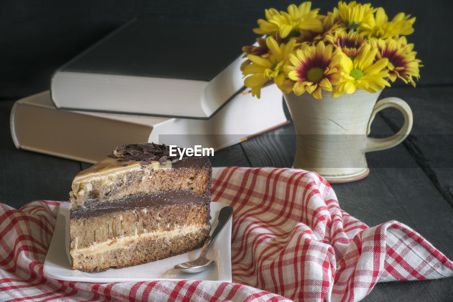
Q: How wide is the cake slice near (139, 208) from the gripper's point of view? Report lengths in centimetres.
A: It's about 11.1 cm across.
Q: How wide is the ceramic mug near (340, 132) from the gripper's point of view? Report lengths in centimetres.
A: It's about 10.0 cm across.
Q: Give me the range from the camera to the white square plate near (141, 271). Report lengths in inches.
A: About 20.9 in from the camera.
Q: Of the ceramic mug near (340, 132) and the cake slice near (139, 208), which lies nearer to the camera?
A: It looks like the cake slice is nearer.
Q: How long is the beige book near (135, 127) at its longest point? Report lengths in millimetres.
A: I'd put the beige book near (135, 127) at 252 mm.
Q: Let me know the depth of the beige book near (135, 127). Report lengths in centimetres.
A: 64.4 cm, roughly.
